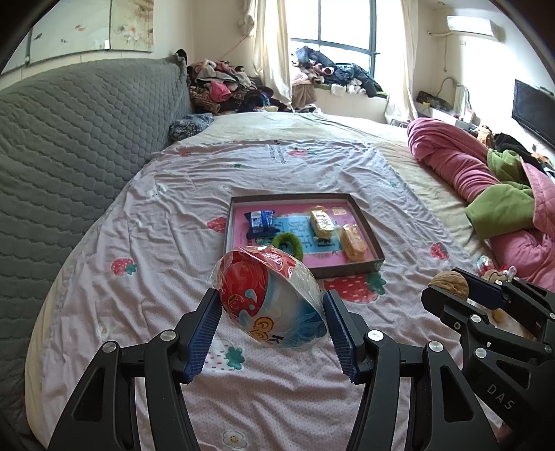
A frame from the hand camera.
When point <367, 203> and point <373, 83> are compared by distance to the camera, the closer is point <367, 203>.
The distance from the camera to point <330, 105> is 2361 millimeters.
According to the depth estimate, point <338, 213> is 512 millimeters from the camera.
